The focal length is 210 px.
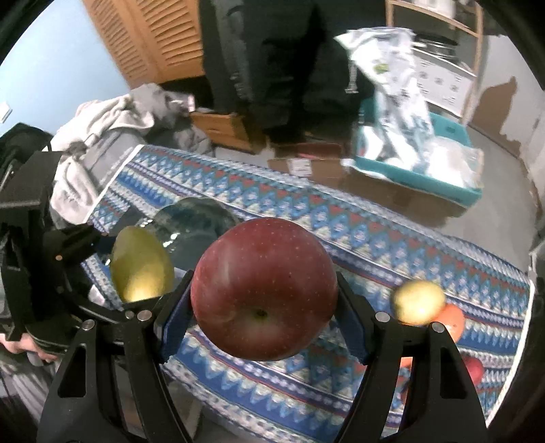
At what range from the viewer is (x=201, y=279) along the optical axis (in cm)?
8.4

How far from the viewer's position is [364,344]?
0.198 ft

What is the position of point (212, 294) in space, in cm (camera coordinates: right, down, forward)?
(-2.0, 3.0, 7.9)

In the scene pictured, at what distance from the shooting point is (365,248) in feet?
0.971

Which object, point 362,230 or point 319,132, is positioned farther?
point 319,132

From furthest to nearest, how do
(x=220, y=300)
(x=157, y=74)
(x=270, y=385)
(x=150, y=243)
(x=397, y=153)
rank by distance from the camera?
(x=157, y=74), (x=397, y=153), (x=270, y=385), (x=150, y=243), (x=220, y=300)

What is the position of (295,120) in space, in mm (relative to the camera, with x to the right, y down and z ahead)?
(104, -327, 628)

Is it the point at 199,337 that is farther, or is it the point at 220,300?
the point at 199,337

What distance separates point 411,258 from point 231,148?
945 millimetres

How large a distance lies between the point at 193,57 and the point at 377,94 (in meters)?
0.634

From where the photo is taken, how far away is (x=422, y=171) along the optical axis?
376 millimetres

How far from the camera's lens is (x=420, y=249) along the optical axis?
261 millimetres

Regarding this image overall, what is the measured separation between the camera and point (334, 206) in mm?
325

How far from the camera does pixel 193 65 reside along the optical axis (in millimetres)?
603

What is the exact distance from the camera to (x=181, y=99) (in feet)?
2.739

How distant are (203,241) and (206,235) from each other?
1.5 cm

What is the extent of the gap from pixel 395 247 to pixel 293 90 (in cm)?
46.3

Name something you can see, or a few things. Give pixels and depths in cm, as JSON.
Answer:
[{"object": "mango", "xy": [141, 269], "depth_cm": 14.5}, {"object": "plate", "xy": [194, 222], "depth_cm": 37.8}, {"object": "dark red apple", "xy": [264, 293], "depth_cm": 7.5}]
